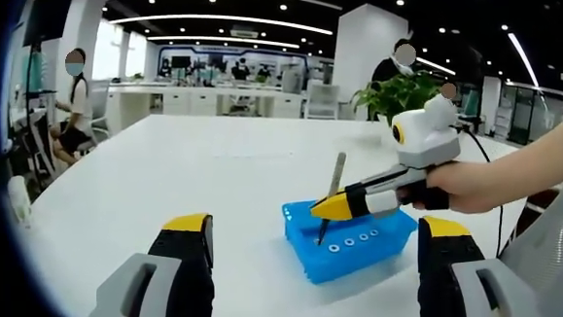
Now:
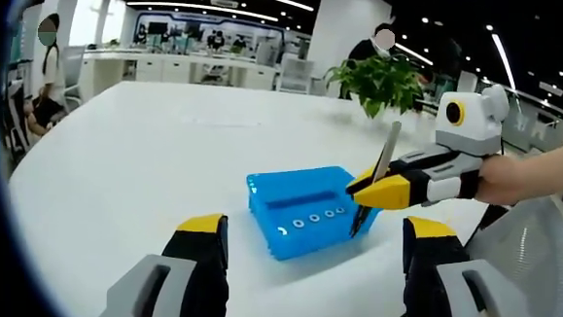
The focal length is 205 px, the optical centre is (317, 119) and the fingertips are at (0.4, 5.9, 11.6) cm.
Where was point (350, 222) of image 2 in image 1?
[383, 243]
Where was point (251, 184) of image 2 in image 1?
[286, 212]
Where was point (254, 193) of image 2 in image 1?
[289, 221]
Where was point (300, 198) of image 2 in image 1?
[336, 224]
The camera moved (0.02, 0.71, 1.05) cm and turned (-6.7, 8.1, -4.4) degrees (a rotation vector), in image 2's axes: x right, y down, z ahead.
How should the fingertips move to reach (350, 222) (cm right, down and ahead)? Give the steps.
Match in image 1: (383, 243)
Lens distortion: too large to triangulate
Depth ≈ 23.3 cm
Right of the camera ≈ 4.2 cm
Down from the camera ≈ 13.0 cm
From the fingertips = (right, down, depth) - fingertips = (4.2, 13.0, 23.3) - (0.4, 5.9, 11.6) = (3.8, 7.1, 11.7) cm
Would the fingertips close on that exact spot? no
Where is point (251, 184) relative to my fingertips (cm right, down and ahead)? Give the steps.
Match in image 1: (286, 212)
Lens distortion: small
Corrected for the turn = (286, 212) rotated by (6.7, -8.1, 4.4) degrees = (251, 183)
Disparity in y = 183 - 184 = -1 px, too small to triangulate
Depth ≈ 24.7 cm
Right of the camera ≈ -8.5 cm
Down from the camera ≈ 8.4 cm
From the fingertips = (right, down, depth) - fingertips = (-8.5, 8.4, 24.7) - (0.4, 5.9, 11.6) = (-8.9, 2.5, 13.1) cm
Would the fingertips close on that exact spot? no
